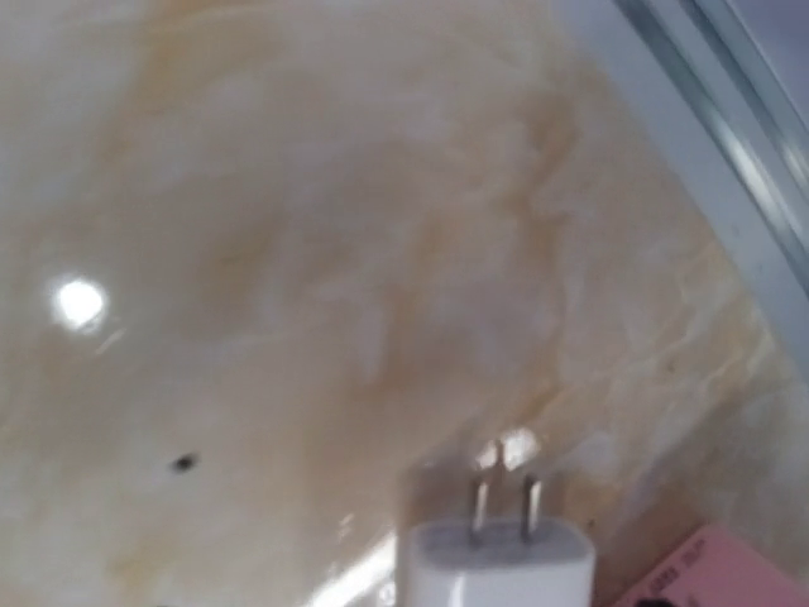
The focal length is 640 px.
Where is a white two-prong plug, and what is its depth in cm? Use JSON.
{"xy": [532, 559], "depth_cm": 13.8}
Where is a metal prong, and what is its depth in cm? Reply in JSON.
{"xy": [532, 487], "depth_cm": 16.0}
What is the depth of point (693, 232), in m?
0.161
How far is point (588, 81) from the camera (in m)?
0.154
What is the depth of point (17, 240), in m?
0.139
